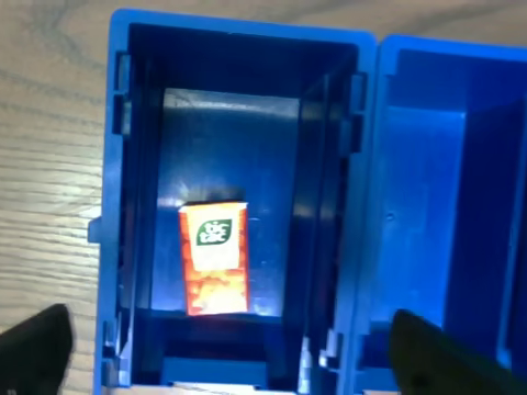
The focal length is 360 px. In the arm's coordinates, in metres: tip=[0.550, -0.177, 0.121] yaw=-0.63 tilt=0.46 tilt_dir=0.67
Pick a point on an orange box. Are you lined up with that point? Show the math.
Orange box: pixel (212, 221)
Spot straight below the gripper: (210, 260)
Gap right in the image ≈ 0.000 m
Gap up in the image ≈ 0.021 m
Image right, in the arm's axes = (cos(yaw), sin(yaw)) = (cos(-0.63), sin(-0.63)) = (0.808, -0.589)
Image up, in the arm's axes = (-sin(yaw), cos(yaw)) = (0.589, 0.808)
Move = gap right * image right + gap up * image up = 0.000 * (0.808, -0.589) + 0.021 * (0.589, 0.808) = (0.012, 0.017) m
Goal = tip + move = (0.550, -0.177) + (0.012, 0.017) = (0.562, -0.160) m
Distance to move = sqrt(0.012^2 + 0.017^2) = 0.021 m
Lined up (within 0.02 m)? 0.021 >= 0.02, so no
